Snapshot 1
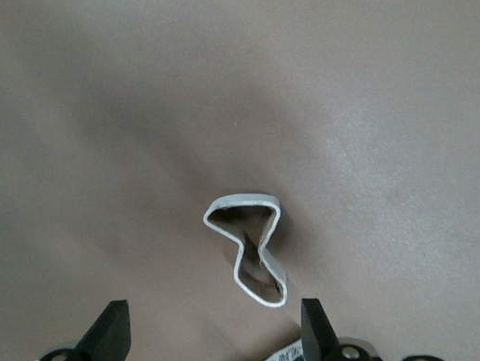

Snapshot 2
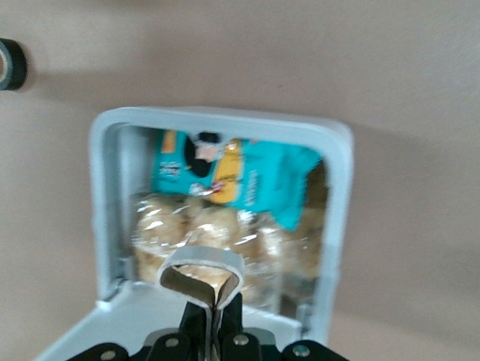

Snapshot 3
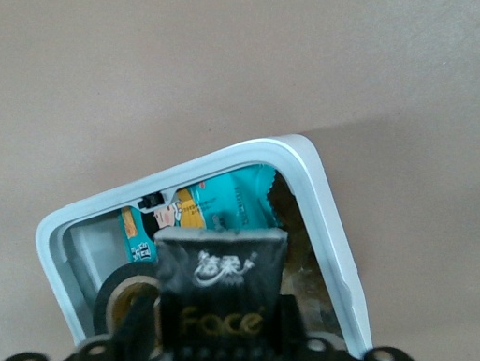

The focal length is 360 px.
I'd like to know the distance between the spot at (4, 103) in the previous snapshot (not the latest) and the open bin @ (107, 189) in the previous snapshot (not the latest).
I get 25 cm.
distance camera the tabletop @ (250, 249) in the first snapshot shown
I'd say 20 cm.
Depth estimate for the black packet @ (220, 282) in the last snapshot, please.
Estimated at 13 cm.
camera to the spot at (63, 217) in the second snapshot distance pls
About 41 cm.
